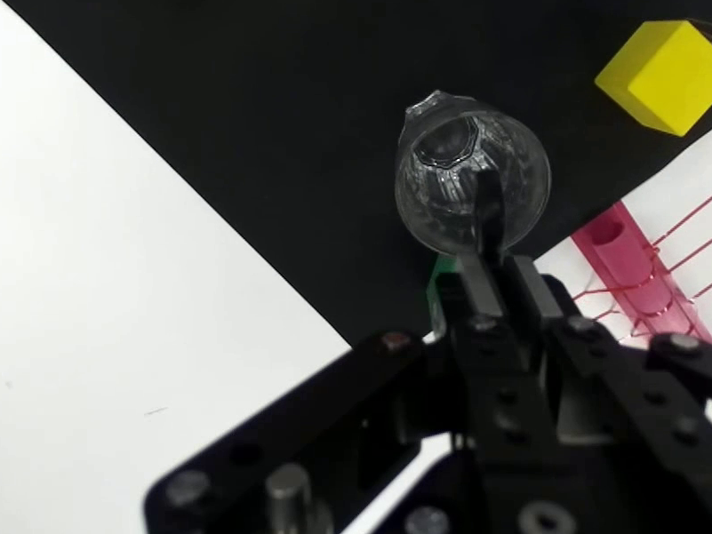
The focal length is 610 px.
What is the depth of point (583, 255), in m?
0.458
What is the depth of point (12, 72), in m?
0.396
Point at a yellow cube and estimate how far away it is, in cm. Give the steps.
Position in the image: (668, 75)
Edges: (628, 40), (706, 110)
Size in the image = √((706 − 628)² + (110 − 40)²) = 105 px
Actual size ≈ 6.4 cm
Distance from the camera = focal length × actual size ÷ size in the image = 610 × 6.4 ÷ 105 = 37.2 cm
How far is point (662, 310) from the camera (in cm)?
44.7
